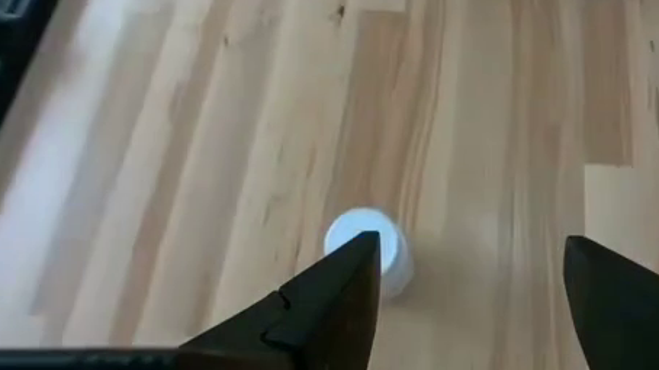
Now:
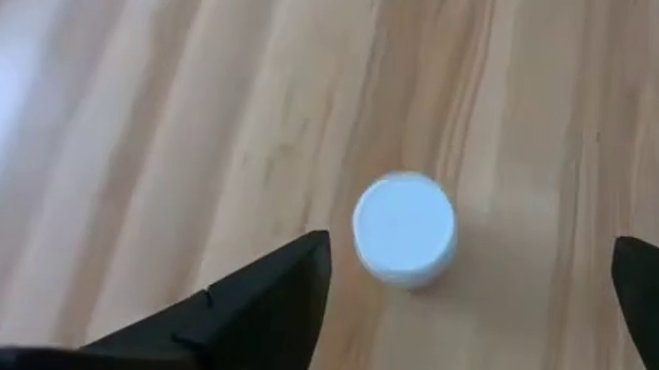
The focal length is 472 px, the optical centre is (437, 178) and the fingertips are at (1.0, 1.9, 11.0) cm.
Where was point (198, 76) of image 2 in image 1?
[207, 145]
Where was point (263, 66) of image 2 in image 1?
[258, 134]
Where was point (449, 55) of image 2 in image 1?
[405, 112]
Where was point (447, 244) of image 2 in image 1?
[406, 263]
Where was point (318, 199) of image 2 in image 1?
[307, 234]
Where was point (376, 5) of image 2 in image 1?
[347, 75]
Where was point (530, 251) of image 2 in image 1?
[475, 265]
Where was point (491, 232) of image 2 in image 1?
[442, 252]
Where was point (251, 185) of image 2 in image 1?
[253, 229]
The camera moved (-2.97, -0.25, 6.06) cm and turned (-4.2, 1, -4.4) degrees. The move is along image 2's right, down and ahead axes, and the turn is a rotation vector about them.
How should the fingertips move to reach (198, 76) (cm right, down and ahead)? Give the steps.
Same point in image 1: (207, 145)
Lens distortion: small, but the point shifts too little to triangulate reliably
Depth by eye ≈ 25.2 cm
Right of the camera = (x - centre x) × depth / focal length = (198 - 437) × 25.2 / 472 = -12.8 cm
Down from the camera = (y - centre y) × depth / focal length = (76 - 178) × 25.2 / 472 = -5.4 cm
From the fingertips = (right, down, depth) - fingertips = (-12.8, -5.4, 25.2) - (1.0, 1.9, 11.0) = (-13.8, -7.3, 14.2) cm
If I closed now, would that point be between the fingertips? no
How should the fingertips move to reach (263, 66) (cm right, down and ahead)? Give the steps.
Same point in image 1: (258, 134)
Lens distortion: small
Without the rotation = (258, 134) rotated by (4.2, -1, 4.4) degrees = (252, 84)
Disparity in y = 84 - 66 = 18 px
Pixels from centre = 84 - 178 = -94 px
Depth = (focal length × move down - pixels from centre × move ahead) / disparity = (472 × (-0.25) - (-94) × 6.06) / 18 = (-118 - (-569.64)) / 18 = 451.64 / 18 = 25.1 cm
Right of the camera = (x - centre x) × depth / focal length = (263 - 437) × 25.1 / 472 = -9.3 cm
Down from the camera = (y - centre y) × depth / focal length = (66 - 178) × 25.1 / 472 = -6.0 cm
From the fingertips = (right, down, depth) - fingertips = (-9.3, -6.0, 25.1) - (1.0, 1.9, 11.0) = (-10.3, -7.9, 14.1) cm
If I closed now, would that point be between the fingertips? no
